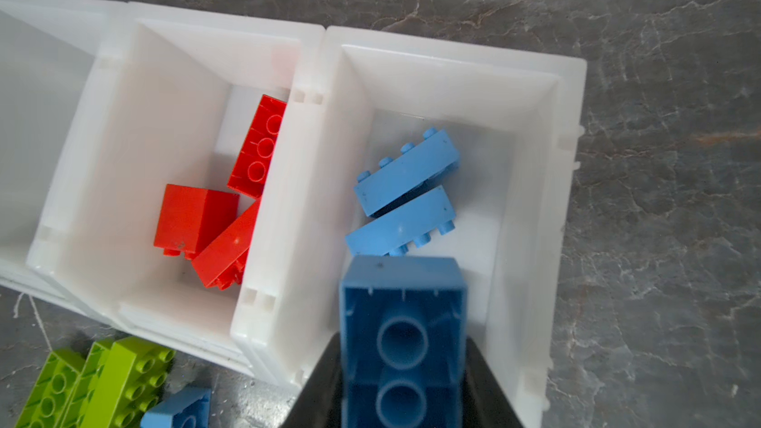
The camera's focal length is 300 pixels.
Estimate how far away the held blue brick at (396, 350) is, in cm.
7.5
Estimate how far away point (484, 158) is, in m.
0.203
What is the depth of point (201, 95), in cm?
21.5
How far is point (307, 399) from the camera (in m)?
0.069
